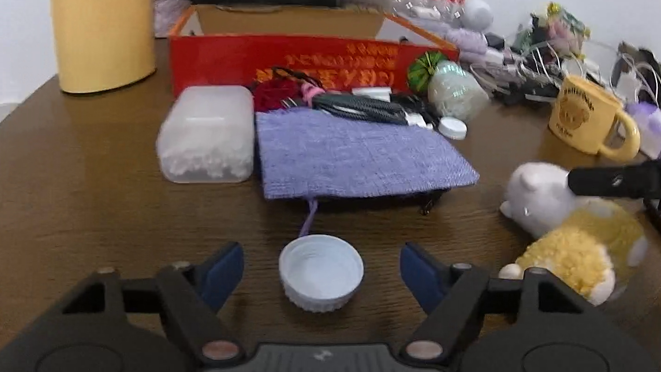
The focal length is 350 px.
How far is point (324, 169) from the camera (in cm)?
21.0
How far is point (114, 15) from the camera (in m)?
0.31
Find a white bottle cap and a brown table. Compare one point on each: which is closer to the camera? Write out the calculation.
White bottle cap: pixel (321, 273), depth: about 15.7 cm
Brown table: pixel (91, 203), depth: about 19.7 cm
Depths: 15.7 < 19.7
Closer to the camera: white bottle cap
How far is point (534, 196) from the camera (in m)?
0.20
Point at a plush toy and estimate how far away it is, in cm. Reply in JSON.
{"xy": [552, 203], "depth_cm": 18.3}
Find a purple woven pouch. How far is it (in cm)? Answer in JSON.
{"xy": [356, 157], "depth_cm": 22.5}
